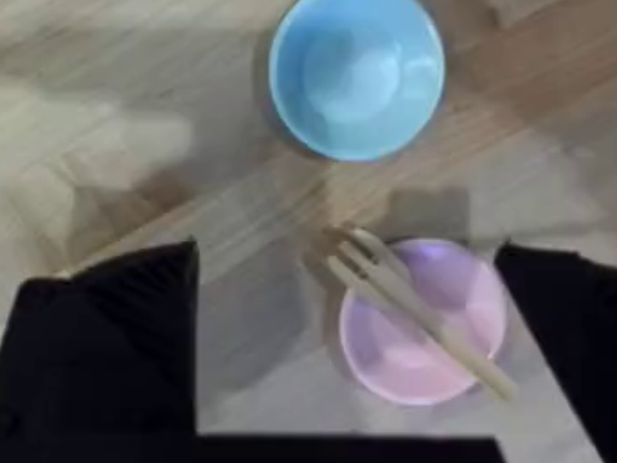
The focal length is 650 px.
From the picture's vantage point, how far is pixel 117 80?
281 millimetres

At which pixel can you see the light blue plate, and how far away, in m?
(355, 67), 0.302 m

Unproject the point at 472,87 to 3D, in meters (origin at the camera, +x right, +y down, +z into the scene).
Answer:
(0.075, -0.068, 0.322)

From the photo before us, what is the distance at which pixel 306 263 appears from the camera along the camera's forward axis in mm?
314

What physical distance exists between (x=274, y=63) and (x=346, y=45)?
3.6 centimetres

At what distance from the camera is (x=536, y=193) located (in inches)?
13.29

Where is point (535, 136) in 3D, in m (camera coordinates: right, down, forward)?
(0.106, -0.046, 0.333)

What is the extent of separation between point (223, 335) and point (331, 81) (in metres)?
0.13

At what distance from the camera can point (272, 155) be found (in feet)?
0.99

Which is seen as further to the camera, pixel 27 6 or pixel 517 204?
pixel 517 204

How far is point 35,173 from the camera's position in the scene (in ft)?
0.91

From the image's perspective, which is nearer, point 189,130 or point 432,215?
point 189,130

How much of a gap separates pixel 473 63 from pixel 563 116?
0.05 m

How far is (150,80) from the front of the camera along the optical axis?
284 mm

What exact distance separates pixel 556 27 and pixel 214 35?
16.2 centimetres

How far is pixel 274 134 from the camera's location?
30.2 cm

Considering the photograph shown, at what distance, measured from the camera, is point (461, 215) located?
330mm

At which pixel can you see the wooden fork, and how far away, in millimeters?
[420,314], 317 millimeters

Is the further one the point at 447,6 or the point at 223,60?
the point at 447,6
